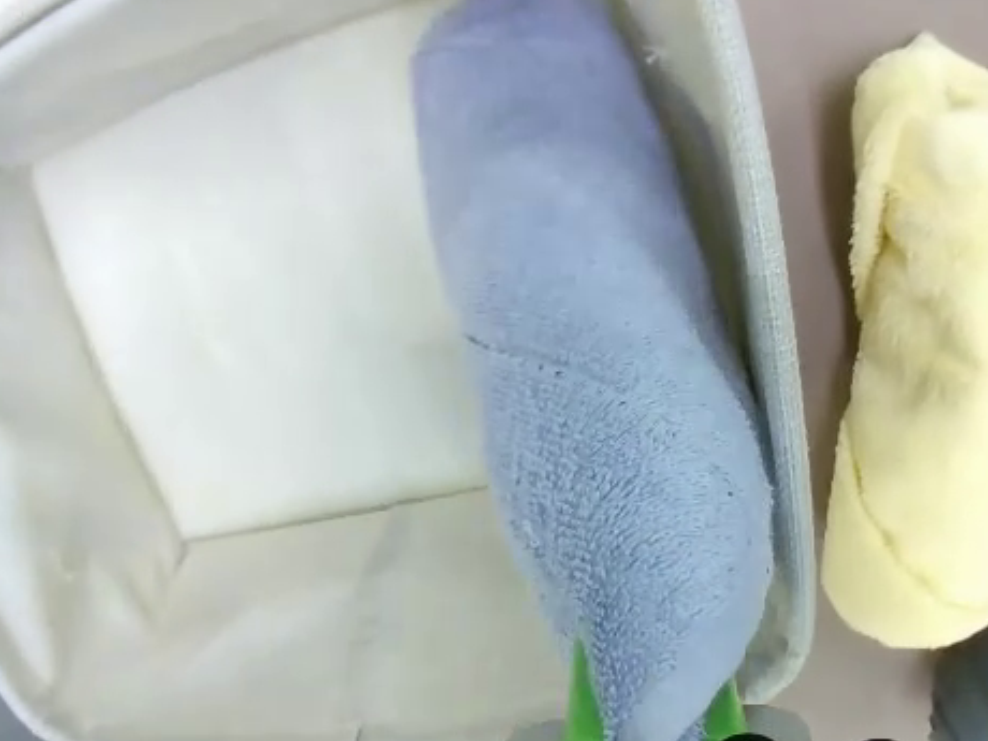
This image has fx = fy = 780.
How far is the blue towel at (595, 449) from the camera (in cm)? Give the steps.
True size ~ 5.1 cm
Opposite edges: (493, 480), (750, 403)
Apparent size = sqrt((750 - 493)**2 + (480 - 403)**2) = 268 px
Distance from the camera = focal length * true size / apparent size = 780 * 5.1 / 268 = 14.8 cm
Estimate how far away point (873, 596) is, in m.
0.28
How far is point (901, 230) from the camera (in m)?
0.22
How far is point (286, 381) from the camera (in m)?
0.31
